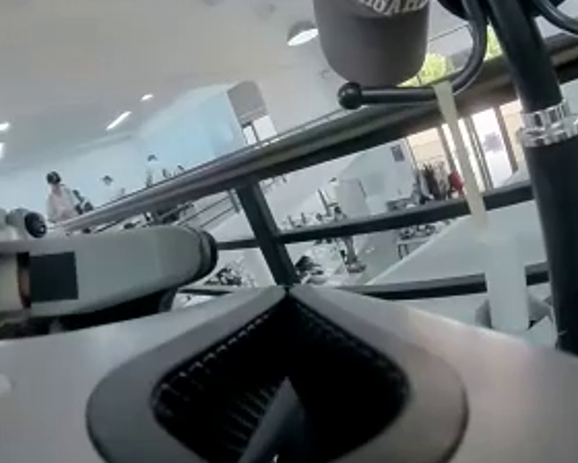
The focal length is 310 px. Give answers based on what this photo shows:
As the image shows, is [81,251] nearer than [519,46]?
Yes

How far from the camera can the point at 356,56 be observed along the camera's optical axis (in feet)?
0.876

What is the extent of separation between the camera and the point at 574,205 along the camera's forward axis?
190mm

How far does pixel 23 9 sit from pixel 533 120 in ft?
14.172

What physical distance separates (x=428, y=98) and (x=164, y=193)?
0.878 meters

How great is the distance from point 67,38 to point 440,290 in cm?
455.8

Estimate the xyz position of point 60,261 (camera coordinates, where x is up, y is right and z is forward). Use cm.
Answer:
(-1.8, -9.5, 11.9)

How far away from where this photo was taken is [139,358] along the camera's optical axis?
0.243 feet

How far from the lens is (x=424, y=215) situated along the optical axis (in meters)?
0.597

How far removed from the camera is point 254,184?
799mm

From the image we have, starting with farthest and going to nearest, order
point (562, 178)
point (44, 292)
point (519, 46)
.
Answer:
point (562, 178)
point (519, 46)
point (44, 292)

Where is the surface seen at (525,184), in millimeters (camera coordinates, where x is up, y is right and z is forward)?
(58, 414, 472)

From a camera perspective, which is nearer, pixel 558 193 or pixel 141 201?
pixel 558 193

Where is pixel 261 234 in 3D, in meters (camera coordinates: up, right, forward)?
(-0.010, -0.074, 0.846)

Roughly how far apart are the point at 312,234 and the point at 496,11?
63.5 centimetres

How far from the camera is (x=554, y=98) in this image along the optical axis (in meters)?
0.165

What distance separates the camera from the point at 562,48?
0.315 metres

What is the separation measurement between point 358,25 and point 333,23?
0.029m

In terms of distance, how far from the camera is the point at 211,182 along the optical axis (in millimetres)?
808

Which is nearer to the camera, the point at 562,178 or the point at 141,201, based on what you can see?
the point at 562,178

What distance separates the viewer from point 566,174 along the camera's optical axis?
0.596 feet

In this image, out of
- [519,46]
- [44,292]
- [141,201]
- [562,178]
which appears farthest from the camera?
[141,201]

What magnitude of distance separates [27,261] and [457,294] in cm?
71.7
